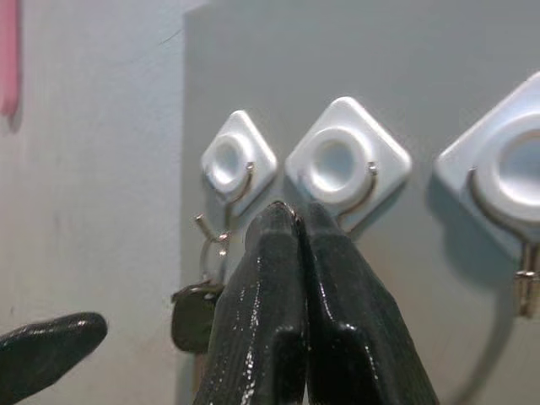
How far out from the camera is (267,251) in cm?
7.0

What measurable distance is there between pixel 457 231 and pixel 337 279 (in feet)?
0.223

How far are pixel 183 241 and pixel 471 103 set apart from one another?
0.169 metres

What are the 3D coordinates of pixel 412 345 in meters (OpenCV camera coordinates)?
(0.025, 0.026, 0.061)

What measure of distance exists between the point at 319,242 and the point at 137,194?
0.692 feet

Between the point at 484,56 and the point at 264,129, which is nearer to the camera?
the point at 484,56

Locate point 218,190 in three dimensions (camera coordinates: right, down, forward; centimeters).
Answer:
(-2.7, -0.4, 17.7)

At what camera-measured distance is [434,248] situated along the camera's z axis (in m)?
0.118

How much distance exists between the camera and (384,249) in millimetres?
131

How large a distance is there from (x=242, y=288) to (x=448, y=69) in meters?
0.102

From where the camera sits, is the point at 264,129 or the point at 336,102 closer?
the point at 336,102

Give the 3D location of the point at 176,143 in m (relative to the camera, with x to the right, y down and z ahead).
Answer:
(-0.060, -0.035, 0.218)

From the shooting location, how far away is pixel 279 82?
0.525 feet

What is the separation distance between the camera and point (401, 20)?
123mm

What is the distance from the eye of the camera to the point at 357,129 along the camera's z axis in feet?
0.416

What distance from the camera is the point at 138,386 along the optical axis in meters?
0.257

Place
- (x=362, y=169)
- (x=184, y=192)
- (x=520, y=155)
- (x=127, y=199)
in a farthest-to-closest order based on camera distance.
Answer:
(x=127, y=199) > (x=184, y=192) > (x=362, y=169) > (x=520, y=155)

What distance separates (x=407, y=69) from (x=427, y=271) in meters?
0.072

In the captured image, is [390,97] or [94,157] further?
[94,157]

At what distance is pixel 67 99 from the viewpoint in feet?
1.113

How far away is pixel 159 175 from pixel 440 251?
0.182 metres

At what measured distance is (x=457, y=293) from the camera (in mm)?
112

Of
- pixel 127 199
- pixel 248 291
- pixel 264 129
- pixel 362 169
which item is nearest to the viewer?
pixel 248 291
